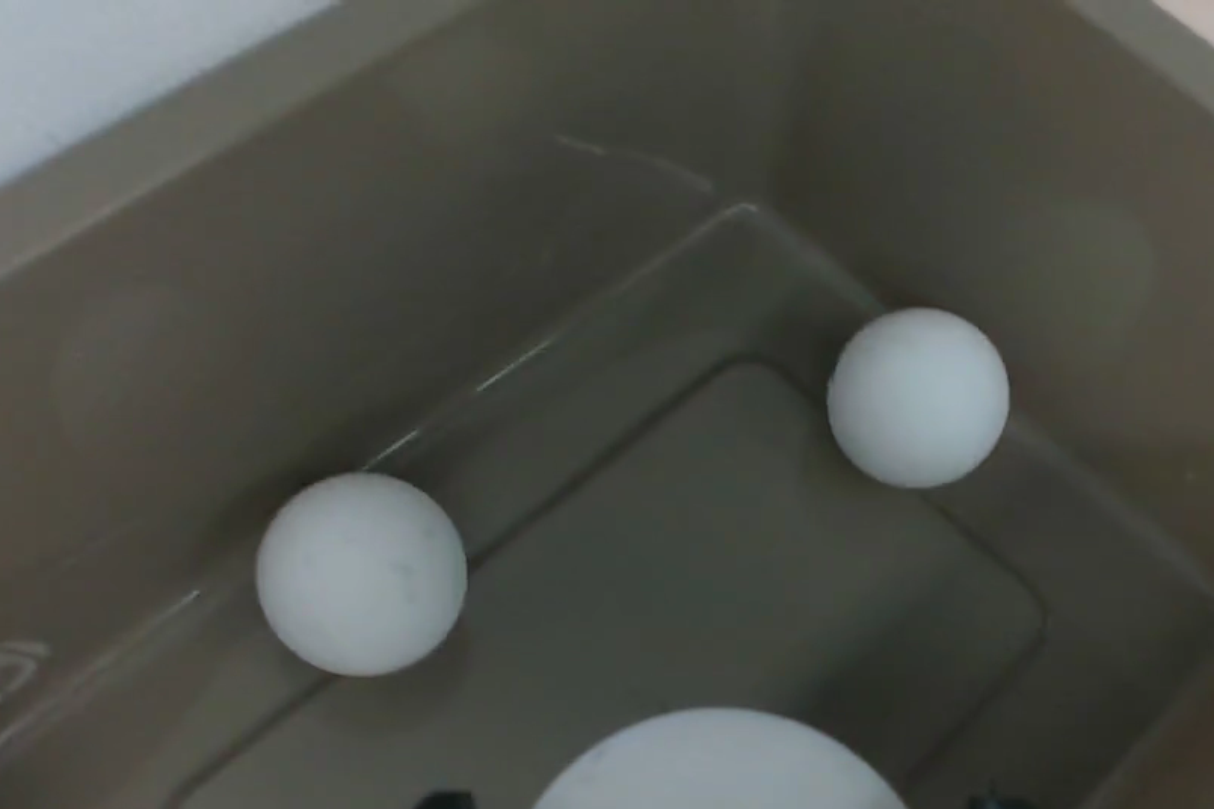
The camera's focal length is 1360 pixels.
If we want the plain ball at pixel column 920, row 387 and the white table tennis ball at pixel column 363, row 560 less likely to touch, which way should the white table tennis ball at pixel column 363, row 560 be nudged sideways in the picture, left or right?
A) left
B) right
A) left
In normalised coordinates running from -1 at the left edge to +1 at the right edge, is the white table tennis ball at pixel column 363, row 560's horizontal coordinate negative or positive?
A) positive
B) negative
B) negative
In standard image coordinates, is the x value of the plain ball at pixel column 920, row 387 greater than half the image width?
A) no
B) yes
B) yes
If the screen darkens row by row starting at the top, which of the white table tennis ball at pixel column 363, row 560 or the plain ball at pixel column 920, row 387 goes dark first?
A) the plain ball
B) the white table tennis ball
A) the plain ball
